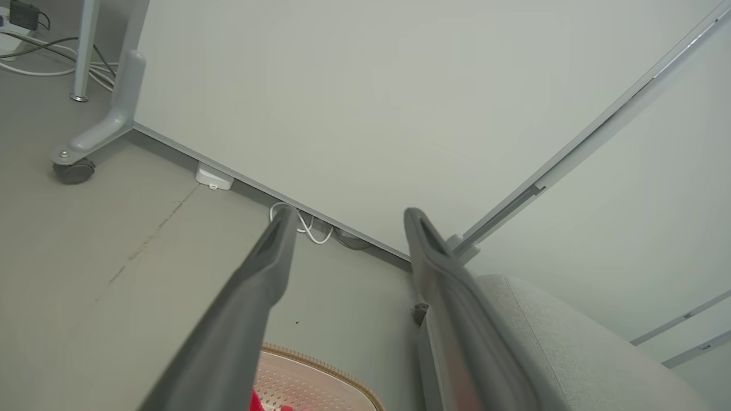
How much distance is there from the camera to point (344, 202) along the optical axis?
32.37 inches

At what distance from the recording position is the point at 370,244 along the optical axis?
39.37 inches

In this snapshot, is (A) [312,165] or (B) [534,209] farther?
(B) [534,209]

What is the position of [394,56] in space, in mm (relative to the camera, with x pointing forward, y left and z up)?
(596, -63, 316)

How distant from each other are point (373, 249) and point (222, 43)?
2.393 feet

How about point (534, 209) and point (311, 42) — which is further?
point (534, 209)

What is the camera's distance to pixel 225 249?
66.7 centimetres

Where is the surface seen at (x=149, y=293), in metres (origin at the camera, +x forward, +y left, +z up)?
(0.509, 0.391, -0.159)

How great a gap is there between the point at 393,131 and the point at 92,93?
2.757 feet

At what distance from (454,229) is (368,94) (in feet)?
1.60

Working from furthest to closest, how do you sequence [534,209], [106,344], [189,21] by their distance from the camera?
[534,209], [189,21], [106,344]

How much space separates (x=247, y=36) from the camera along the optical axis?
564 mm

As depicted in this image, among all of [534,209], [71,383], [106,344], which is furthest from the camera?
[534,209]

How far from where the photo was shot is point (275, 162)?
2.424 ft

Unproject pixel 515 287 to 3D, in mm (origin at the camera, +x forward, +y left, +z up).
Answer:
(623, -322, -176)

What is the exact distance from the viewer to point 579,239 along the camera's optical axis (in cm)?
91.9

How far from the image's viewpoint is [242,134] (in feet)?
2.27

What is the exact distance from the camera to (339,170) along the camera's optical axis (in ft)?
2.49

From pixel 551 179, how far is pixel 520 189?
8.2 cm

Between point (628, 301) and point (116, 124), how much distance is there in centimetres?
176.1

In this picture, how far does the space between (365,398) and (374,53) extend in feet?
2.10

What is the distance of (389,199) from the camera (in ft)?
2.68

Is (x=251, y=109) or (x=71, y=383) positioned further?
(x=251, y=109)
